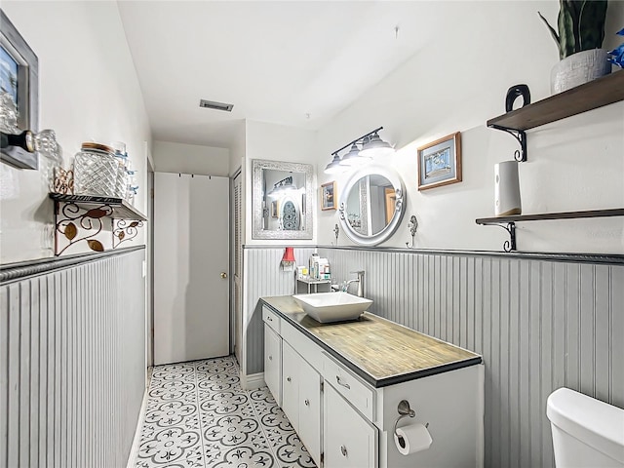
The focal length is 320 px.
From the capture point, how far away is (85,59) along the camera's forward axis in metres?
1.10

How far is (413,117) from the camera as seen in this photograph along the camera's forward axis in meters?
1.99

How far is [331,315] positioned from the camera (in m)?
2.04

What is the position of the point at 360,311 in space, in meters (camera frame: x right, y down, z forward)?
(0.32, 0.51, 2.12)

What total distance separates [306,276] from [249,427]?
4.29 feet

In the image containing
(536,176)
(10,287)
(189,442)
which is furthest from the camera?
(189,442)

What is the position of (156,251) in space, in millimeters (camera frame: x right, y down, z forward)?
(-1689, 185, 3469)

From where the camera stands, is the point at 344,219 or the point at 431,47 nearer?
the point at 431,47

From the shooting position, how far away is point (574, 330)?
3.76 feet

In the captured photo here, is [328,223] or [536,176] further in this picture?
[328,223]

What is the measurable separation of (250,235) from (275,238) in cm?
25

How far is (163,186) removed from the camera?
350 centimetres

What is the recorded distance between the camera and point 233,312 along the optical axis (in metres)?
3.76

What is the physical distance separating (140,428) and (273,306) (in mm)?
1255

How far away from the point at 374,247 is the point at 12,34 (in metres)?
2.09

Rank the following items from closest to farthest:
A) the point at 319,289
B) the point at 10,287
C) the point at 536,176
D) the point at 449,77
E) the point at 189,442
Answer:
the point at 10,287
the point at 536,176
the point at 449,77
the point at 189,442
the point at 319,289

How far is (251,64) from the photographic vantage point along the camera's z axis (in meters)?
2.09

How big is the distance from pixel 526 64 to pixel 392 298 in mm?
1448

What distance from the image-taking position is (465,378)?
4.76 ft

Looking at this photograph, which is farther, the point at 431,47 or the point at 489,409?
the point at 431,47

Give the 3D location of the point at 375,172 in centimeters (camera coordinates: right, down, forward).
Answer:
(46, -45, 232)

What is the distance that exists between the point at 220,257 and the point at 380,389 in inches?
112

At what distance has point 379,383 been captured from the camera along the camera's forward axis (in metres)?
1.26
